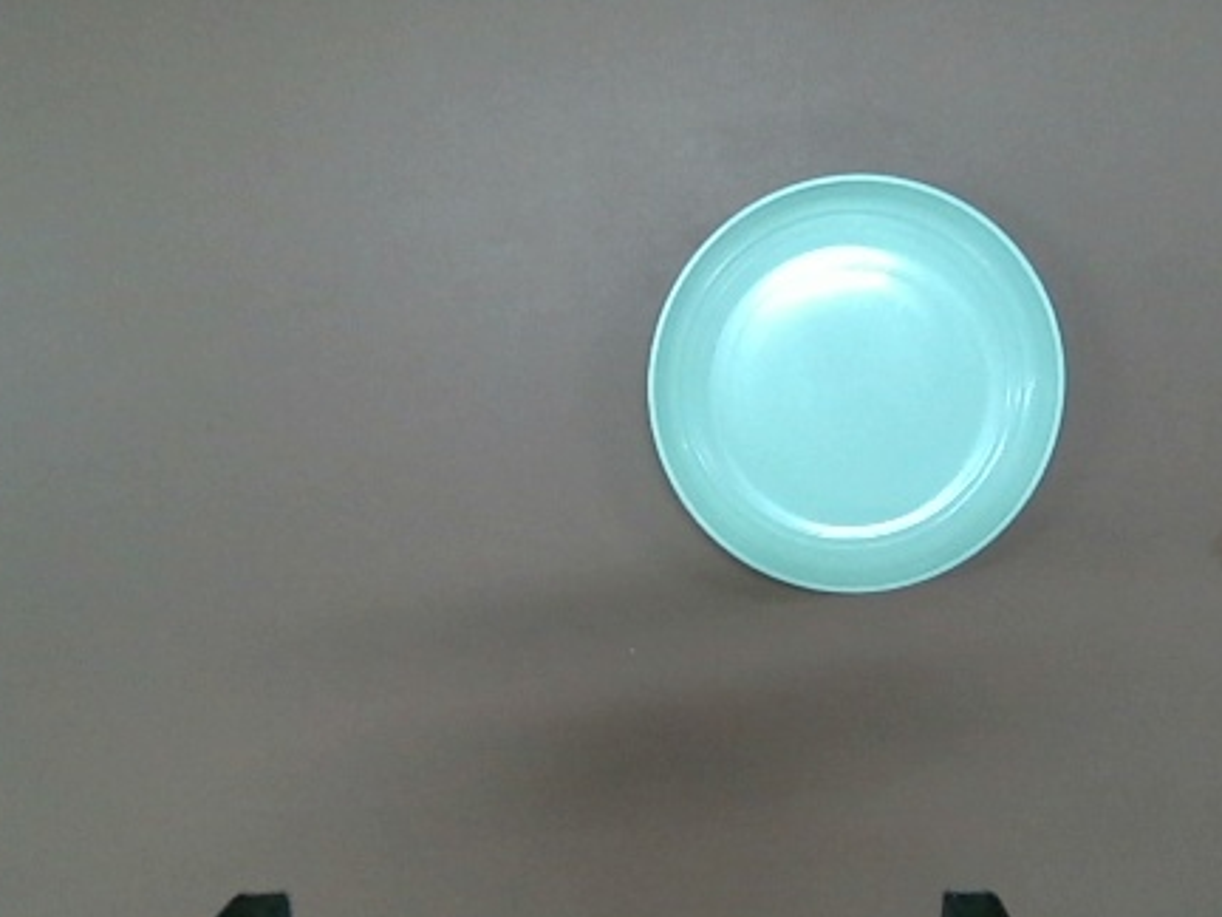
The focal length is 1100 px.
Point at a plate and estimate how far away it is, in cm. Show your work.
Position in the image: (855, 355)
Endpoints: (649, 383), (1065, 383)
Span in the image = 1065 − 649 = 416 px
Physical span ≈ 19.7 cm
Depth = focal length × physical span ÷ span in the image = 1100 × 19.7 ÷ 416 = 52.1 cm
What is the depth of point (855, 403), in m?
0.540
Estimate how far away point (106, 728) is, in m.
0.574
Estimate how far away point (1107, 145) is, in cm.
52.7
